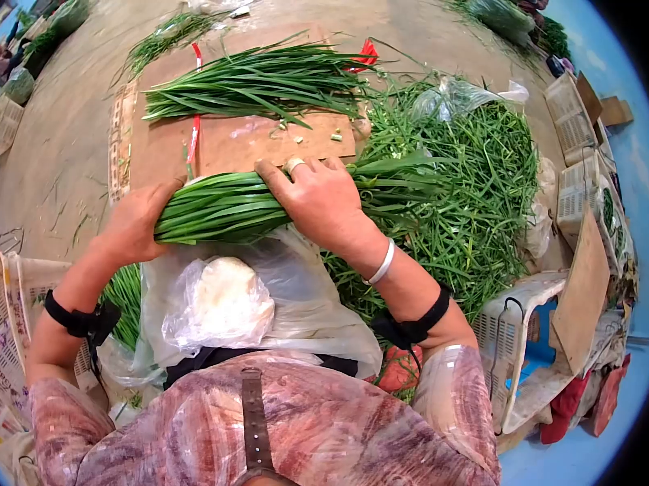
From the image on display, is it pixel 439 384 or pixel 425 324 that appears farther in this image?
pixel 425 324

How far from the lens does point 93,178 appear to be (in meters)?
0.73

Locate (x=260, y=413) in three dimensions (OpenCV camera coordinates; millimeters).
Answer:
(-54, 155, 180)

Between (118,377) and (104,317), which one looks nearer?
(104,317)

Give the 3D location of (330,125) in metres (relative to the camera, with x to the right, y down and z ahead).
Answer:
(0.016, -0.218, 0.425)

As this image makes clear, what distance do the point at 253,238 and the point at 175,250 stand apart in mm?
129

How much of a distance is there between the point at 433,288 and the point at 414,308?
0.03 m

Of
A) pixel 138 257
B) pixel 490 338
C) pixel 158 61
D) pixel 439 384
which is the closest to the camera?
pixel 439 384

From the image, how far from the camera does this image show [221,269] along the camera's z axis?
313mm

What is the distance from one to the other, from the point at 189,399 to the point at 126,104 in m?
0.66

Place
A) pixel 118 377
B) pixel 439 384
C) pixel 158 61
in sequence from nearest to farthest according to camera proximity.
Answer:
pixel 439 384
pixel 158 61
pixel 118 377

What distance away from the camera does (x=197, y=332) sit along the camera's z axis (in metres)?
0.29

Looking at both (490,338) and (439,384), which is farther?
(490,338)

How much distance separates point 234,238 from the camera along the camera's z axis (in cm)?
29.5

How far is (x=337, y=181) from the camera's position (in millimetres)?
260

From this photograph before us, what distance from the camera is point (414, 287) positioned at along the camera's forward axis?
266 mm

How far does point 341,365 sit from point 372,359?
0.268 ft

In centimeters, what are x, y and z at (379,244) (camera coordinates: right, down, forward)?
(6.0, 0.1, 26.4)

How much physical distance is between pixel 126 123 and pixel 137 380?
28.50 inches

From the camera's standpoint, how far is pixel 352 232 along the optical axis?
0.26m

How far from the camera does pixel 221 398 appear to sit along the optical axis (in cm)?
18.4

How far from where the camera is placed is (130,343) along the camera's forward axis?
0.58m

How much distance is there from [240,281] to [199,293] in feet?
0.22
